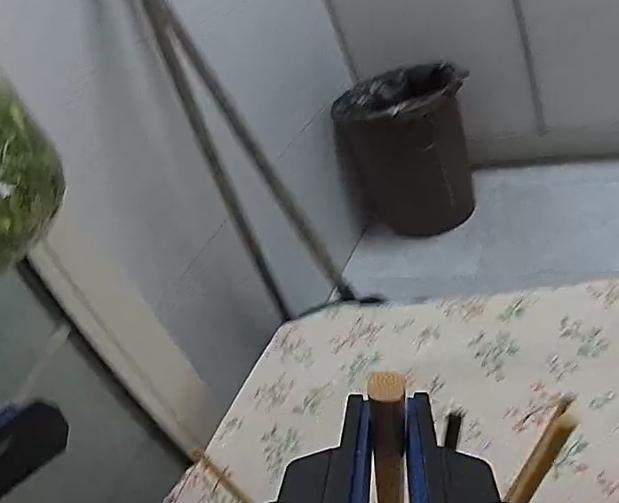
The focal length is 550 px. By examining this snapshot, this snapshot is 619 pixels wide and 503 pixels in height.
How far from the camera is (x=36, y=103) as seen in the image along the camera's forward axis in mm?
556

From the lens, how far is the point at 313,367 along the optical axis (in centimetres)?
56.3

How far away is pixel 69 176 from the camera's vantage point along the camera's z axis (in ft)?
1.967

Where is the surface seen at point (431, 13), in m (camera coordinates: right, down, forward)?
(0.244, -0.509, 1.069)

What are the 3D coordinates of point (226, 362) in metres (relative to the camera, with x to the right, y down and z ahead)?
(-0.129, 0.167, 0.824)

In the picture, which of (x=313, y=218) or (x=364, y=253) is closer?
(x=313, y=218)

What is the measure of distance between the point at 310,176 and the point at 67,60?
1.875ft

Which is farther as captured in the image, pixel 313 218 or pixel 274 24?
pixel 313 218

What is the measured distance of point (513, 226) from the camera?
1.069 meters

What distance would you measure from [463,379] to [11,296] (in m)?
0.409

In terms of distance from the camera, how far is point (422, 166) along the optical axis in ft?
3.428

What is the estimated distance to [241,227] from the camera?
767 millimetres

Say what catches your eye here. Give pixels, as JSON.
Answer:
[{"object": "wooden utensil handle", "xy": [386, 491]}]

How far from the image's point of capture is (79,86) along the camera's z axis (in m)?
0.610

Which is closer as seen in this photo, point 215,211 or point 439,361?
point 439,361

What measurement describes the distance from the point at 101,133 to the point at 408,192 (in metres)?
0.642

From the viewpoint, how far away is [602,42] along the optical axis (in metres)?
0.947

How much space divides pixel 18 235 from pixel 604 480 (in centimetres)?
42.6
